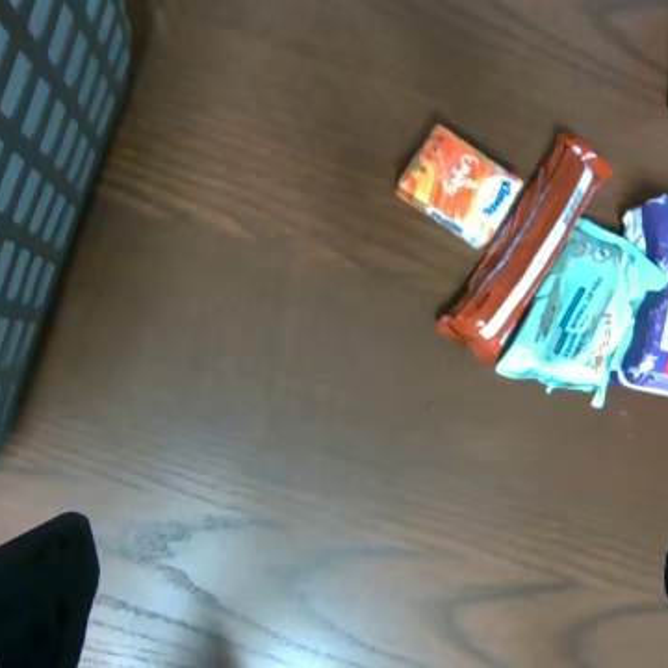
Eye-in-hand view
Distance, please: fingertips to the orange snack packet seen at (x=455, y=184).

Distance from the claw tips to the orange snack packet seen at (x=455, y=184) is estimated at 35.0 cm.

lateral delta fingertips to the teal packet seen at (x=570, y=344)

The TCP must translate sideways to align with the teal packet seen at (x=570, y=344), by 13.0 cm right.

What forward advance puts the fingertips level with the teal packet seen at (x=570, y=344)?

Ignoring sideways offset, the teal packet seen at (x=570, y=344) is ahead of the fingertips along the gripper's pointing direction by 29.4 cm.

